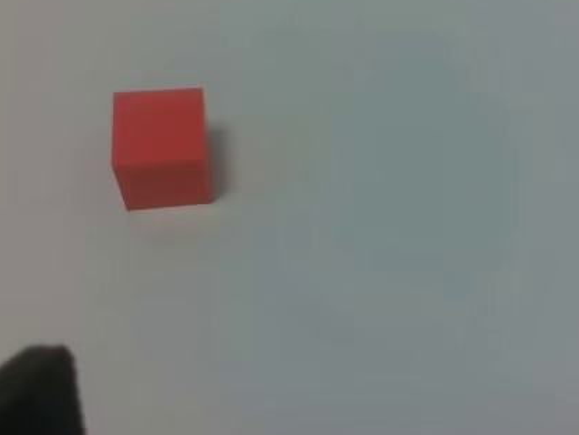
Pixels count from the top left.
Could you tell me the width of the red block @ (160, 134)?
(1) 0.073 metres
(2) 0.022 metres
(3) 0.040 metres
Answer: (3)
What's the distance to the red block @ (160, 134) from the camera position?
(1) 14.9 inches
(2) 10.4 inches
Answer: (1)
